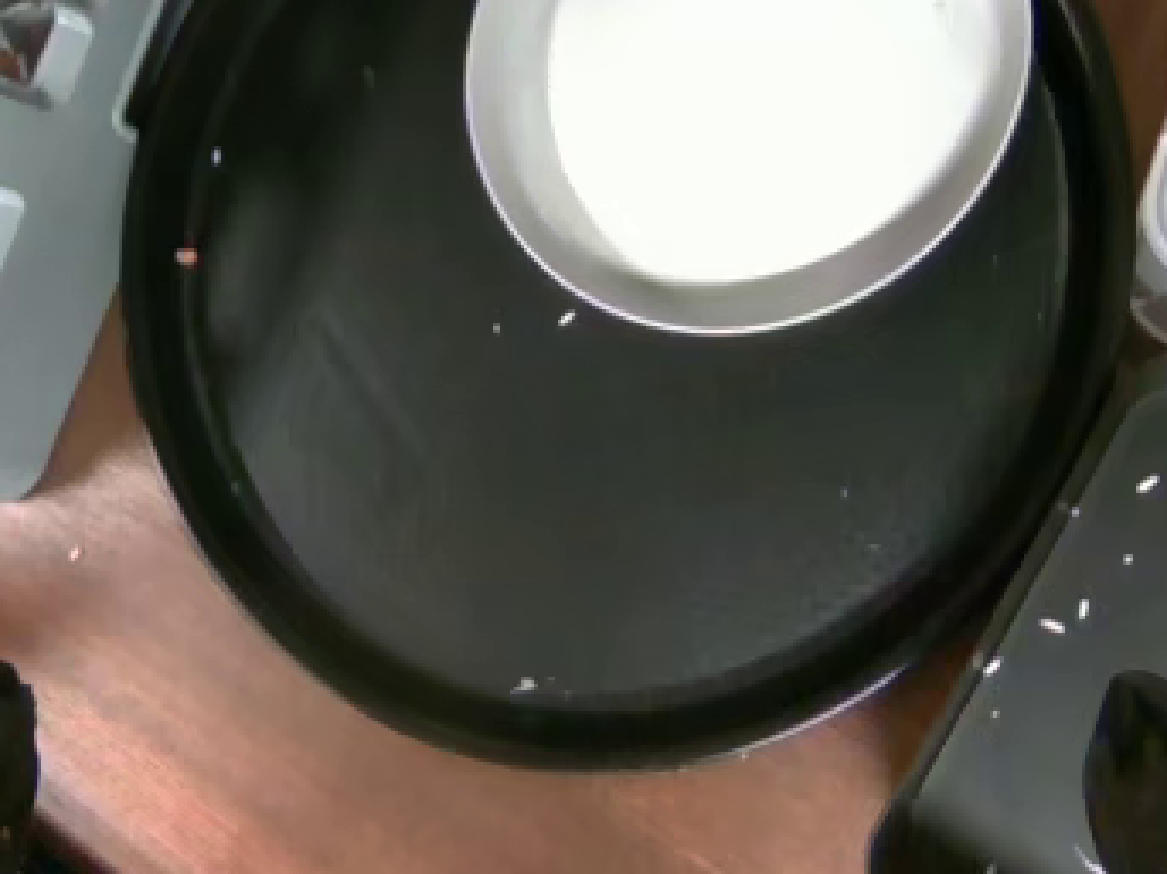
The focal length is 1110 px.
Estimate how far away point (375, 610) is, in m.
0.41
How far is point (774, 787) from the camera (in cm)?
35.9
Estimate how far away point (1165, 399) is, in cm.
32.9
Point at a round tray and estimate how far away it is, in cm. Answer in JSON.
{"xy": [607, 539], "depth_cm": 38.3}
